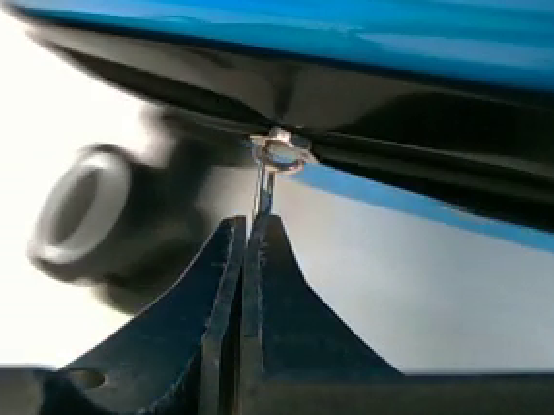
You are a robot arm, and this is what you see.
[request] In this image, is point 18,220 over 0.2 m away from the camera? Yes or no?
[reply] Yes
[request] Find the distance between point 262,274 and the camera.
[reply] 0.113 m from the camera.
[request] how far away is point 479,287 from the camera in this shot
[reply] Somewhere near 0.247 m.
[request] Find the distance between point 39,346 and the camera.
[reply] Maybe 0.315 m.
